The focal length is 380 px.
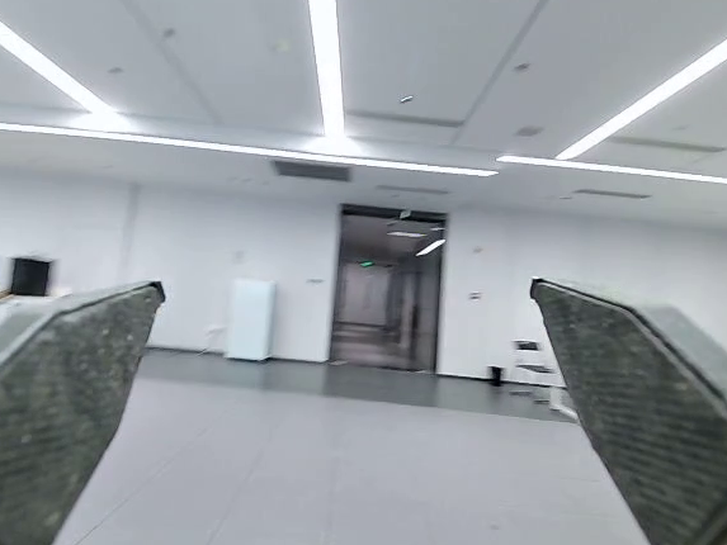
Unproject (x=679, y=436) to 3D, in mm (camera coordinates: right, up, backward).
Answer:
(59, -31, -70)

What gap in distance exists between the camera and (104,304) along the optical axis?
0.271 ft

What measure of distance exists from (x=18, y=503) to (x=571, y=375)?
121mm

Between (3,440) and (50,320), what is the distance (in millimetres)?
23

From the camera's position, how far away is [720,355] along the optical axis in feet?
0.23

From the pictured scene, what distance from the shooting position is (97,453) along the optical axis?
87 mm

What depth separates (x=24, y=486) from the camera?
3.02 inches

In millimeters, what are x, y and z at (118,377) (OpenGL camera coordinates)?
(-55, -24, -88)

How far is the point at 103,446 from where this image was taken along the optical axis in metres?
0.09

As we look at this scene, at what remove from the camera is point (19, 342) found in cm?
7.2

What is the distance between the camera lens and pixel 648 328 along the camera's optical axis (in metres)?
0.07

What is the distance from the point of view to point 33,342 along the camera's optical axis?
0.241 ft

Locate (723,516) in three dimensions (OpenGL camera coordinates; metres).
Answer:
(0.063, -0.043, -0.064)

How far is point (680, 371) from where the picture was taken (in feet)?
0.22

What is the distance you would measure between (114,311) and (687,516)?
0.12 m

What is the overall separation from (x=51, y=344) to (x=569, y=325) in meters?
0.11

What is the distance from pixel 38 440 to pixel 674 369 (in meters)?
0.12
